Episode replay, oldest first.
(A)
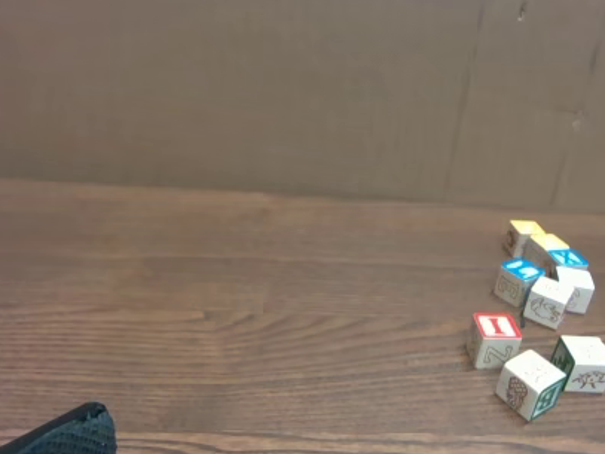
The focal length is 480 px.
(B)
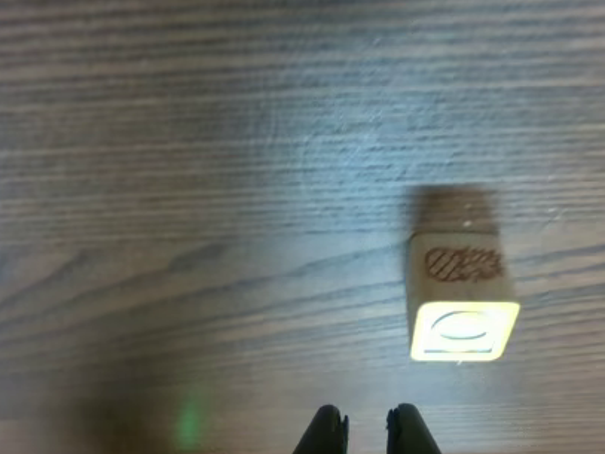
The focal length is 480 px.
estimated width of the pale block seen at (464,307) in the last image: 0.03 m.
